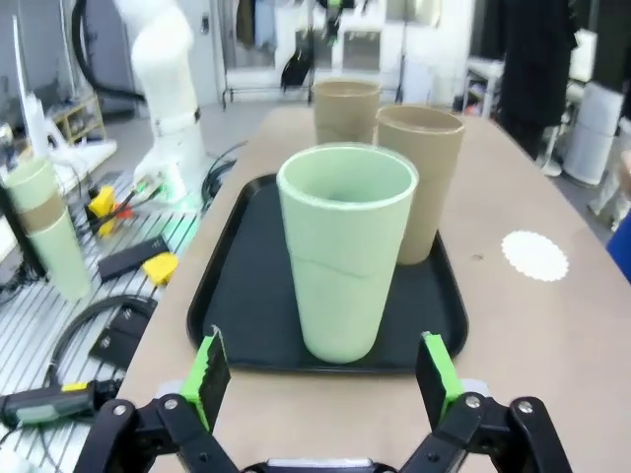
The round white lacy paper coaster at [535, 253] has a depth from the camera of 40 centimeters.
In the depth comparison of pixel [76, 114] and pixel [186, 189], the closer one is pixel [186, 189].
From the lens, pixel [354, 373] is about 29 centimeters away.
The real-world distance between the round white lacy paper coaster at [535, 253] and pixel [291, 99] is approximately 391 centimeters.
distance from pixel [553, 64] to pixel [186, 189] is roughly 200 centimeters
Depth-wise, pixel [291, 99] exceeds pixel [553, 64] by 234 centimeters.
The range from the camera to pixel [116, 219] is 70 centimeters.
